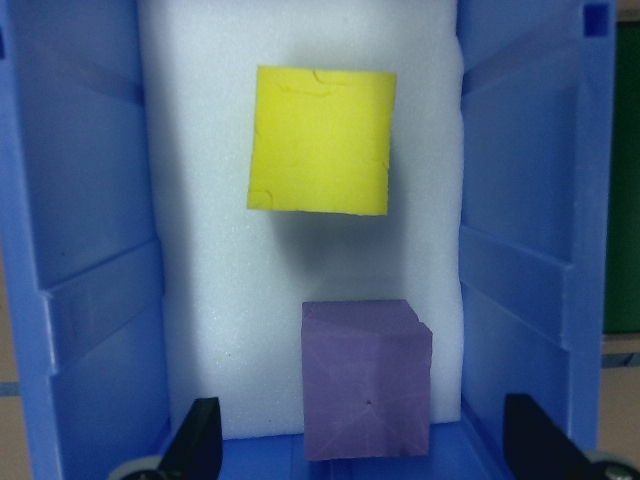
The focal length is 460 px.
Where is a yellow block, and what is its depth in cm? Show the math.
Pixel: (320, 139)
Edge pixels: (317, 211), (326, 70)
Size in pixels = sqrt((326 - 317)^2 + (211 - 70)^2) = 141 px
Actual size: about 5.9 cm
Distance from the camera = focal length * actual size / size in pixels = 460 * 5.9 / 141 = 19.2 cm
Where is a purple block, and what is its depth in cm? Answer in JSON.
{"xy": [366, 379], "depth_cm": 20.8}
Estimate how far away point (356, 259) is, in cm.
26.3
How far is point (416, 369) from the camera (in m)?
0.208
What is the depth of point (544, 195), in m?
0.174
